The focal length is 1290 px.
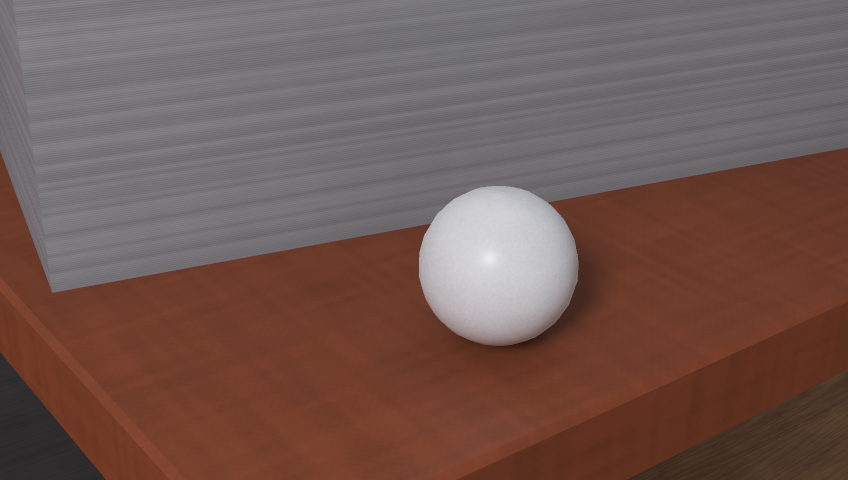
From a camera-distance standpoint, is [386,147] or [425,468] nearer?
[425,468]

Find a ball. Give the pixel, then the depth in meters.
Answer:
(498,265), 0.326 meters

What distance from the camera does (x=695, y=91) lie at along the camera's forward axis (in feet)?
1.441

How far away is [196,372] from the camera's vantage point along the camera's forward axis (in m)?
0.338

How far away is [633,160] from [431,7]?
3.87 inches

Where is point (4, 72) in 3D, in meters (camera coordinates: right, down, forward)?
(-0.128, -0.051, 0.395)

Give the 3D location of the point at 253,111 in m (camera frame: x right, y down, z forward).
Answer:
(-0.050, -0.037, 0.376)

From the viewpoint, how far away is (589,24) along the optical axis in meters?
0.410

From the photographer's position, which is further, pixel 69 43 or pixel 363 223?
pixel 363 223

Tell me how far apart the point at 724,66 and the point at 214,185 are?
179mm

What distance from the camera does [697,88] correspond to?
1.440 ft

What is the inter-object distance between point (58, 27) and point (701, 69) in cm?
21.2

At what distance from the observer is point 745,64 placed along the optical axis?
1.453 ft

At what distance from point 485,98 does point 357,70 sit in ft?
0.149

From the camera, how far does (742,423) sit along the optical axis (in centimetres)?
175.5

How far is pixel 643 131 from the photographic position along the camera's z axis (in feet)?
1.435

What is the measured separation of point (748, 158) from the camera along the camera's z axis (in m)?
0.462

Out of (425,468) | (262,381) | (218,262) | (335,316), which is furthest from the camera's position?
(218,262)
